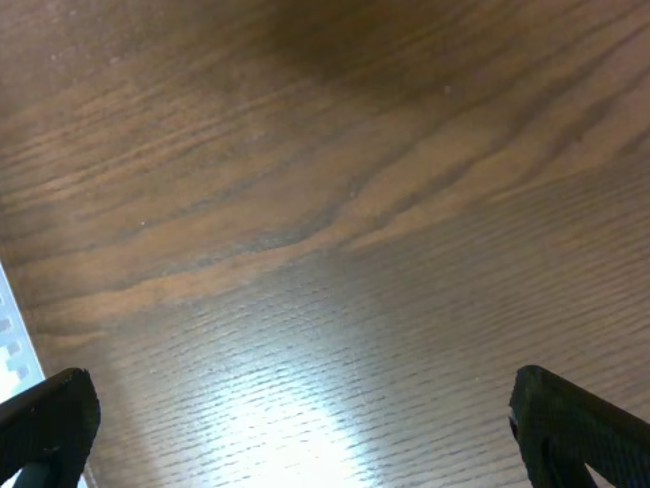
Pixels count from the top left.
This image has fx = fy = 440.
In this picture, how far from the camera is the point at x=601, y=87 in m? Roughly is fine. -> 0.22
Please compute the straight-line distance between the point at x=258, y=303 and the point at x=162, y=408. [m] Roughly is fine. -> 0.08
Find the depth of the point at x=275, y=83. [m] Roughly is fine. -> 0.22
If I'm looking through this camera, how far away is the point at x=111, y=203 in m? Roughly is fine. -> 0.23
What's the 3D distance the point at x=601, y=87 to the point at x=275, y=83 in m? Roughly is fine. -> 0.16
Estimate depth: the point at x=8, y=198. [m] Roughly is fine. -> 0.23
What's the straight distance from the point at x=290, y=78 over to the point at x=8, y=198 in m? Roughly is fine. -> 0.17
